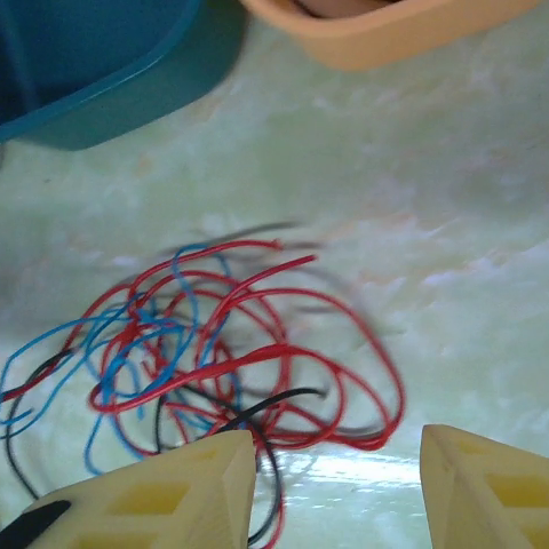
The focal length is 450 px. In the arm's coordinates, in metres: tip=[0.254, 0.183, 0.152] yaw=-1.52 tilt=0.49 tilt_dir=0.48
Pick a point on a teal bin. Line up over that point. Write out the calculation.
Teal bin: at (70, 74)
Where the gripper would land: (395, 346)
Offset right in the image ≈ -0.182 m
Offset up in the image ≈ 0.158 m
Image right, in the arm's axes = (cos(yaw), sin(yaw)) = (cos(-1.52), sin(-1.52)) = (0.051, -0.999)
Image up, in the arm's axes = (-sin(yaw), cos(yaw)) = (0.999, 0.051)
Move = offset right × image right + offset up × image up = -0.182 × (0.051, -0.999) + 0.158 × (0.999, 0.051) = (0.149, 0.190) m
Goal = tip + move = (0.254, 0.183) + (0.149, 0.190) = (0.403, 0.373) m
Length of the move = √(0.149² + 0.190²) = 0.241 m
Lined up already (within 0.02 m)? 0.241 ≥ 0.02, so no
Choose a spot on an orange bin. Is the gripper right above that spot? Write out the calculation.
Orange bin: at (403, 29)
Where the gripper would land: (395, 346)
Offset right in the image ≈ 0.012 m
Offset up in the image ≈ 0.133 m
Image right, in the arm's axes = (cos(yaw), sin(yaw)) = (cos(-1.52), sin(-1.52)) = (0.051, -0.999)
Image up, in the arm's axes = (-sin(yaw), cos(yaw)) = (0.999, 0.051)
Move = offset right × image right + offset up × image up = 0.012 × (0.051, -0.999) + 0.133 × (0.999, 0.051) = (0.133, -0.005) m
Goal = tip + move = (0.254, 0.183) + (0.133, -0.005) = (0.387, 0.178) m
Length of the move = √(0.133² + (-0.005)²) = 0.133 m
Lined up (within 0.02 m)? 0.133 ≥ 0.02, so no
